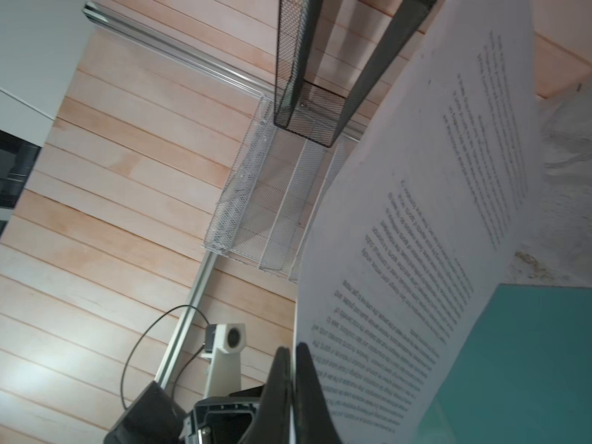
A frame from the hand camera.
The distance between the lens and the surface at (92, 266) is 0.596 m.
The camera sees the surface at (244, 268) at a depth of 0.643 m.
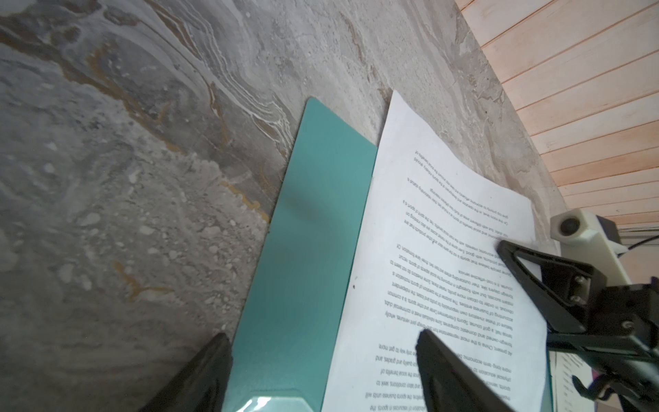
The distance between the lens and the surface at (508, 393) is 0.230 m.
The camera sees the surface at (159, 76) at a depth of 0.096 m.
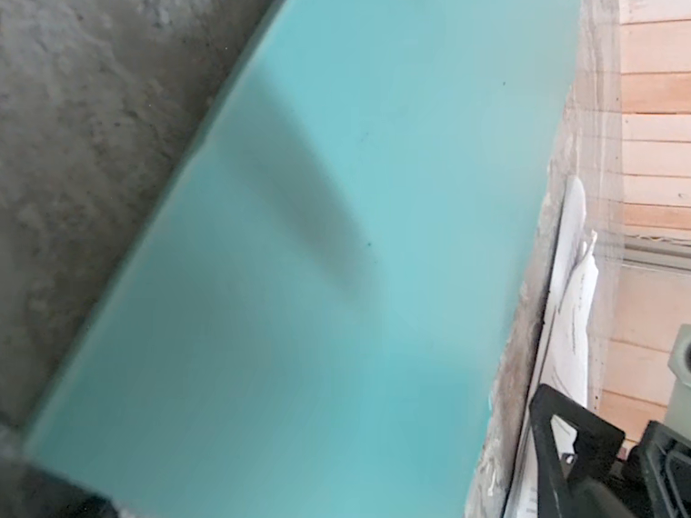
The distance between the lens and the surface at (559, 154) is 0.392 m.
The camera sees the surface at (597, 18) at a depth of 0.463 m.
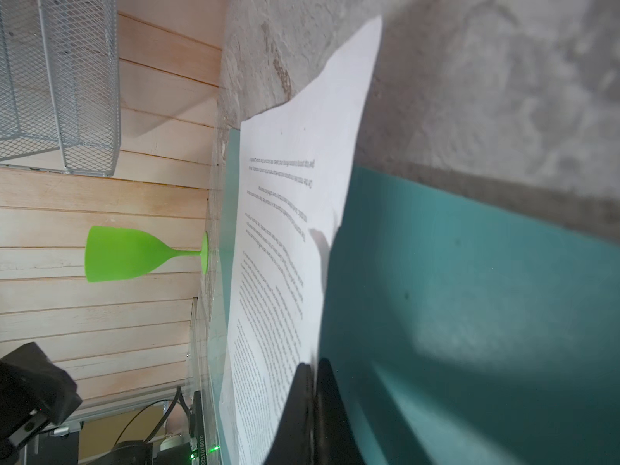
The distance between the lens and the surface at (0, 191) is 0.410 m.
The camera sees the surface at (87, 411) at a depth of 0.660 m.
